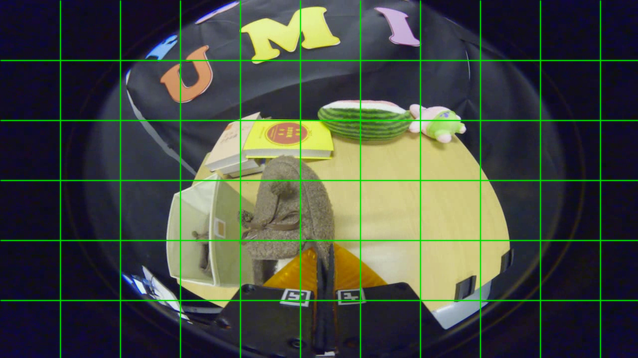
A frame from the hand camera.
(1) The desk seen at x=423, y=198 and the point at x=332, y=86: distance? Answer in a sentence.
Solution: The distance is about 59.8 cm.
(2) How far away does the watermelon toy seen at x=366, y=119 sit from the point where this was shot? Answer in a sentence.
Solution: That's 40.6 cm.
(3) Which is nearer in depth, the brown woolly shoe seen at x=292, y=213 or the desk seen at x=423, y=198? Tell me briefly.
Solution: The brown woolly shoe, it seems.
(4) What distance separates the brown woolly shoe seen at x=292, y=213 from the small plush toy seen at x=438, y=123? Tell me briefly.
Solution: Around 47.3 cm, point to point.
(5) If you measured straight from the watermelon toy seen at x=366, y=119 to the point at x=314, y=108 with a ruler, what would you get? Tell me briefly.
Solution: Around 34.5 cm, point to point.
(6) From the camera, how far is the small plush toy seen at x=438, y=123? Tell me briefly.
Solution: Around 34.4 cm.
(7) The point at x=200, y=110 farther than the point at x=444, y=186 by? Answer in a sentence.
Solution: I'd say 20.8 cm.
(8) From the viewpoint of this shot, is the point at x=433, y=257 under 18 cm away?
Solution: no
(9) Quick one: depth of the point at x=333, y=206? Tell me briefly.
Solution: About 39.1 cm.
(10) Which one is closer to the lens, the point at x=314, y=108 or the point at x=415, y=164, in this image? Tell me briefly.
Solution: the point at x=415, y=164
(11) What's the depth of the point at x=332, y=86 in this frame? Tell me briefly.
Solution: About 57.0 cm from the camera.
